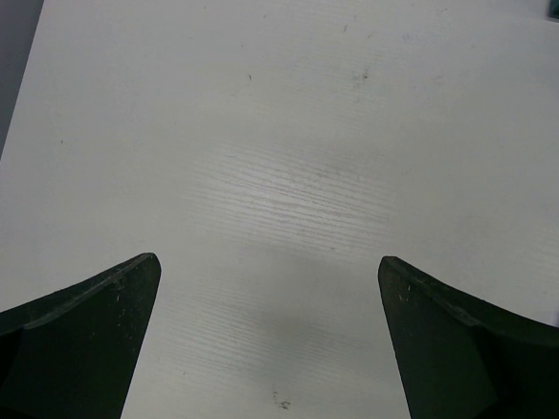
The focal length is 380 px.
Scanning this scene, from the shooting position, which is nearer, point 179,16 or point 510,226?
point 510,226

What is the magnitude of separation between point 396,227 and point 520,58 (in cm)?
17.1

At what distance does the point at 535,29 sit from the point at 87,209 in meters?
0.40

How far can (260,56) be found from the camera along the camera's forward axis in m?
0.32

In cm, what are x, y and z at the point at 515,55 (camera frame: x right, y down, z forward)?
(19.3, -12.5, 30.5)

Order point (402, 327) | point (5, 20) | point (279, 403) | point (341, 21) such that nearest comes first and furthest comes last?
point (402, 327) → point (279, 403) → point (341, 21) → point (5, 20)

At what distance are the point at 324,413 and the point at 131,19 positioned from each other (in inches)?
14.48

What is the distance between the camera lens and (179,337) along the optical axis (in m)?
0.30

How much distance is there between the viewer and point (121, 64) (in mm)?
324

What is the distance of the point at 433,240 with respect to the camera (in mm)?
296

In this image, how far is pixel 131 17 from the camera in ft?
1.07

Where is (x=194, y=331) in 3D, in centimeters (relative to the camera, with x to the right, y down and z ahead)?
(-6.9, 9.9, 30.1)

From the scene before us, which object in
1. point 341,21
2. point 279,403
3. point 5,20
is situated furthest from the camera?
point 5,20

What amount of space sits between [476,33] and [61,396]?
1.185 ft

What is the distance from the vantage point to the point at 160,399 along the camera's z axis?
29.9 centimetres

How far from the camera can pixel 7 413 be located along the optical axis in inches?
2.73

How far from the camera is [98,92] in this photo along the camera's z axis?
1.059 feet

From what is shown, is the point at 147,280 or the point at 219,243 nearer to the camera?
the point at 147,280

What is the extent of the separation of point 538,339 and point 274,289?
0.24 meters

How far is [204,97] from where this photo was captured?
317 mm

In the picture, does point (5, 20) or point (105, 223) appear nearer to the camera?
point (105, 223)

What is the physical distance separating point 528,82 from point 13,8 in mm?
449

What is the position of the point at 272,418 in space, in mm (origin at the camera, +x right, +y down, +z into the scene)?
(-6, 168, 293)
